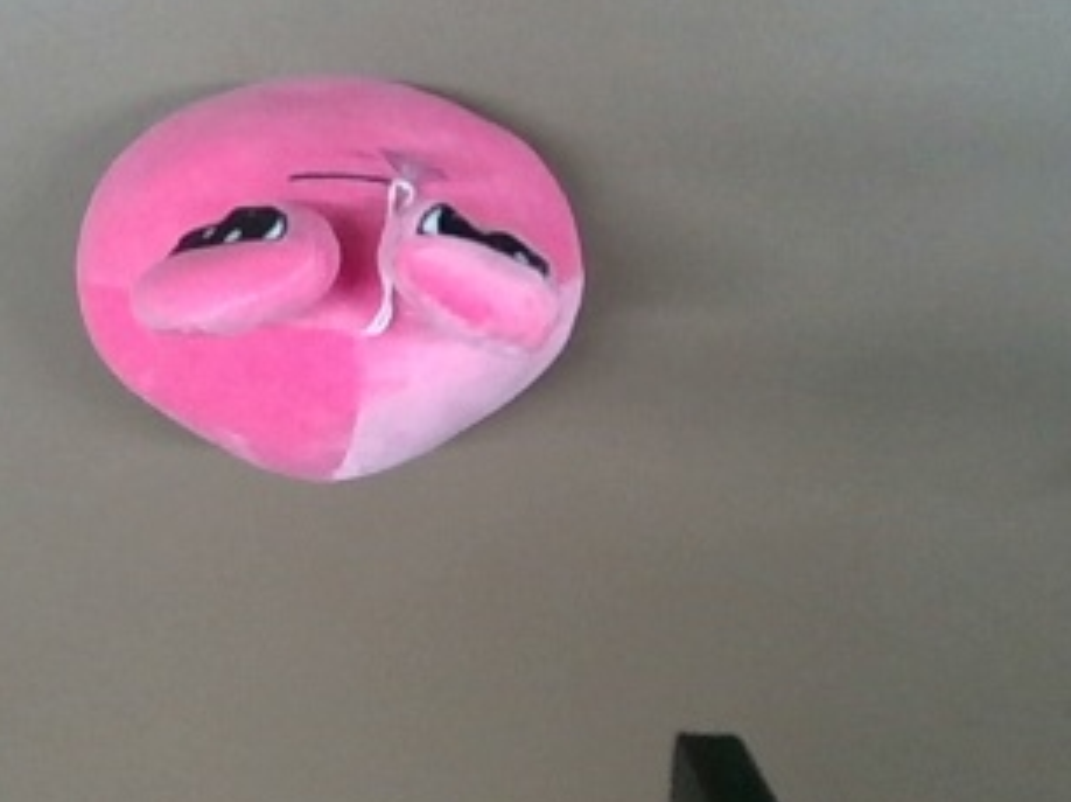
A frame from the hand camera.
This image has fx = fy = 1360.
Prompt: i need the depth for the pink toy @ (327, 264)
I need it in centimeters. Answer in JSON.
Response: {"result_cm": 40.9}

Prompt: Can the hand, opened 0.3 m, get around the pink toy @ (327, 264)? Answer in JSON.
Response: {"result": true}

